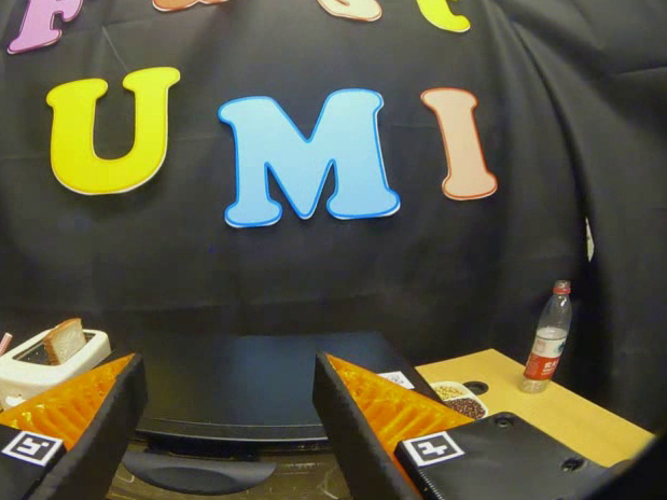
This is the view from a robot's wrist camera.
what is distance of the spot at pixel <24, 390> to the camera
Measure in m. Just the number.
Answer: 0.247
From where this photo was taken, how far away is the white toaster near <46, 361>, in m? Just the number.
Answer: 0.317
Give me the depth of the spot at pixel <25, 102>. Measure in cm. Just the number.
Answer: 51.5
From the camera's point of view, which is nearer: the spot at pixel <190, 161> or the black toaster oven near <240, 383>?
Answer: black toaster oven near <240, 383>
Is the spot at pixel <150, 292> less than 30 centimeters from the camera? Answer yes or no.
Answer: no
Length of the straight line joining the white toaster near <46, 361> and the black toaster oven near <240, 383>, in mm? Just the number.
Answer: 273
